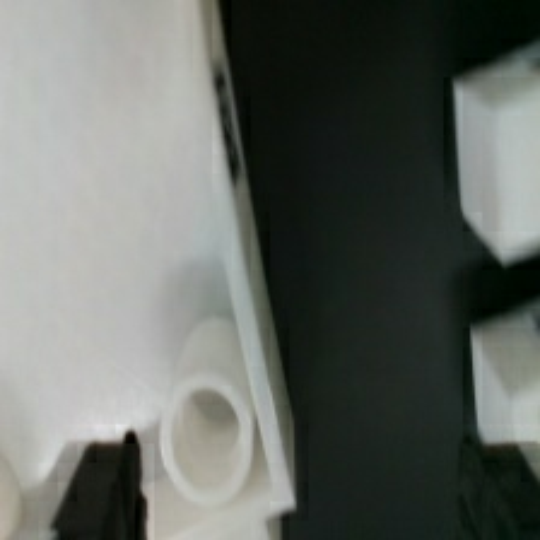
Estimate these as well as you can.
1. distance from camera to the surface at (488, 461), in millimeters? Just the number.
76
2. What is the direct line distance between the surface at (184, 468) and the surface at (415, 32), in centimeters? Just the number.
12.1
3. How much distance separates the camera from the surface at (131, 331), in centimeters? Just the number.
15.6
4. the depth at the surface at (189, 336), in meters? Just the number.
0.156
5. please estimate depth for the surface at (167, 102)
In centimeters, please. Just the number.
13.7
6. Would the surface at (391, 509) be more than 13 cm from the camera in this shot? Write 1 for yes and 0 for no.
1
